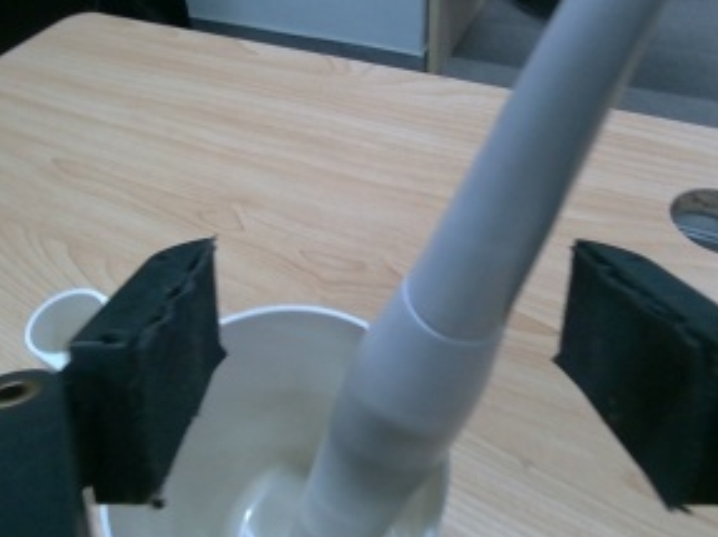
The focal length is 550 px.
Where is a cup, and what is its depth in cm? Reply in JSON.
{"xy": [66, 309], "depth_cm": 15.1}
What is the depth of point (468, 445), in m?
0.213
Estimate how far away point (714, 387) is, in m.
0.065
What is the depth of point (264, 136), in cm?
36.1
